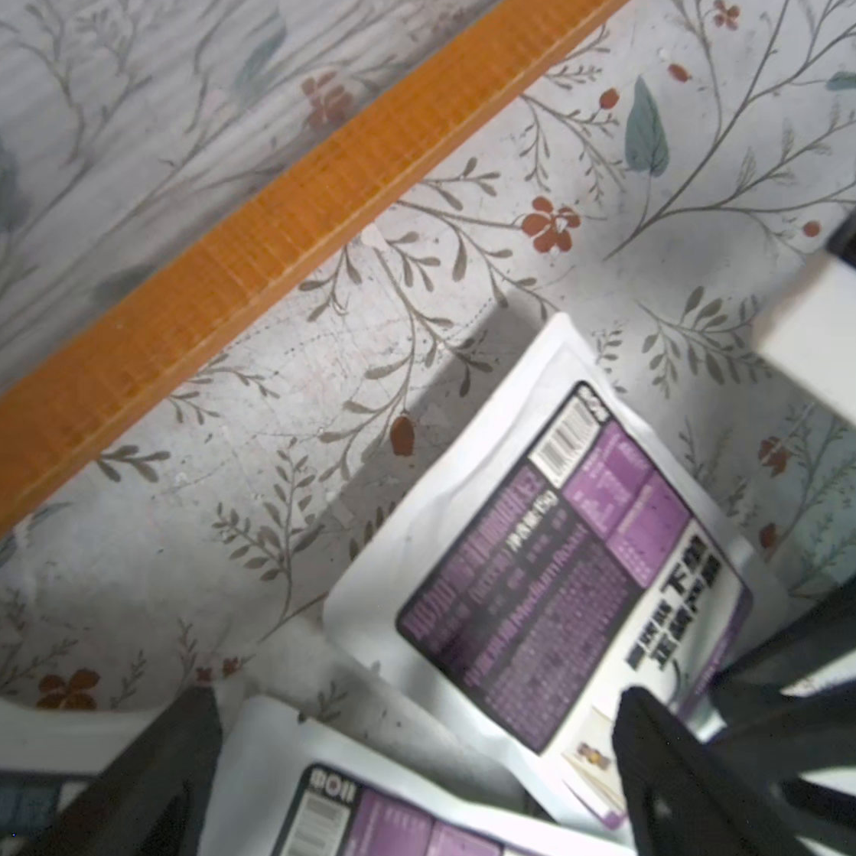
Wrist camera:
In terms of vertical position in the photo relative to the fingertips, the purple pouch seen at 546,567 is further up.
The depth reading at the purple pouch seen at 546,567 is 14 centimeters.
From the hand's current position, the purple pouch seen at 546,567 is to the right.
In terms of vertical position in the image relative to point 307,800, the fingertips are further up.
